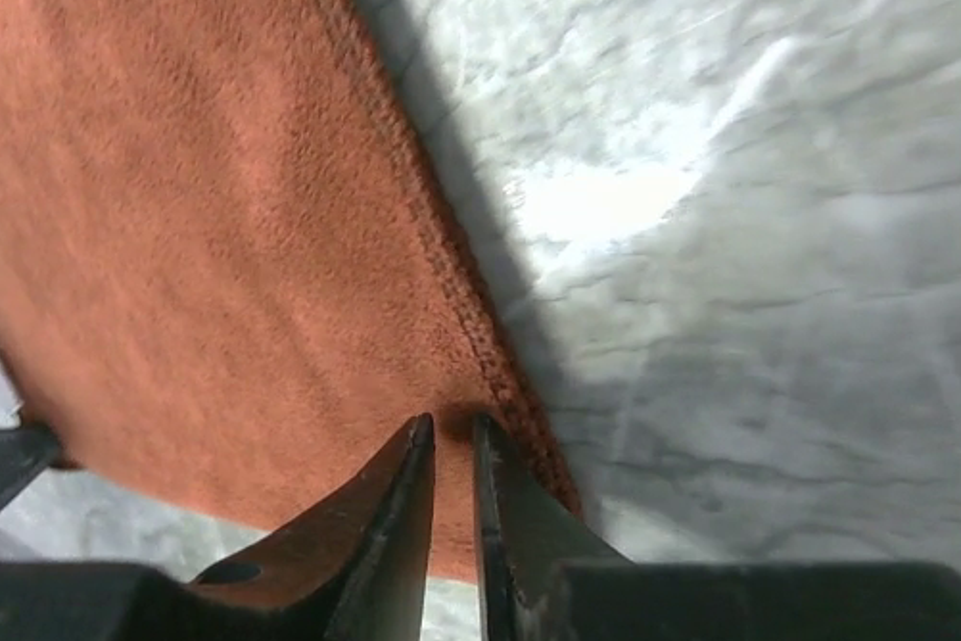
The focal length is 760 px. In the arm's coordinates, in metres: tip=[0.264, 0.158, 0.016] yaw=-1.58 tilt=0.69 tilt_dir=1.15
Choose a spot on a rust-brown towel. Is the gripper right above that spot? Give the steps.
Rust-brown towel: pixel (125, 110)
Where the gripper would land: (466, 423)
Error right in the picture ≈ -0.097 m
Error up in the picture ≈ 0.046 m
Picture right, in the arm's axes = (cos(yaw), sin(yaw)) = (cos(-1.58), sin(-1.58)) = (-0.009, -1.000)
Picture up, in the arm's axes = (-sin(yaw), cos(yaw)) = (1.000, -0.009)
Move = error right × picture right + error up × picture up = -0.097 × (-0.009, -1.000) + 0.046 × (1.000, -0.009) = (0.047, 0.097) m
Goal = tip + move = (0.264, 0.158) + (0.047, 0.097) = (0.311, 0.255) m
Distance to move = √(0.047² + 0.097²) = 0.108 m
Lined up (within 0.02 m)? 0.108 ≥ 0.02, so no
